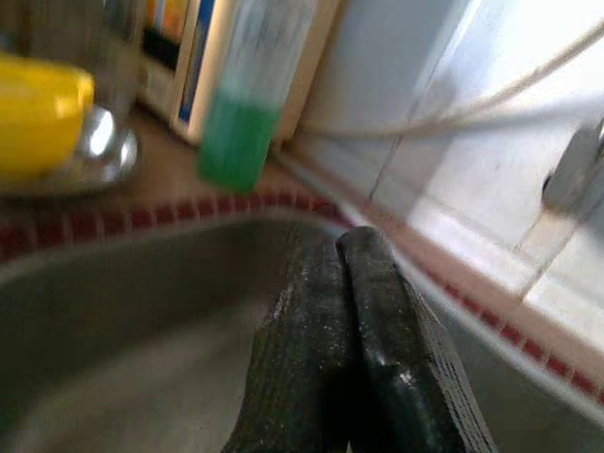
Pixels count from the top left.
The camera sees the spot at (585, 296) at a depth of 14 inches.
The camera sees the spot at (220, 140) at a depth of 13 inches.
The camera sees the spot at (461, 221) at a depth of 16 inches.
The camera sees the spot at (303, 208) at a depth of 15 inches.
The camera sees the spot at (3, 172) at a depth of 9 inches.
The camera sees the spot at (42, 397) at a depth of 11 inches.
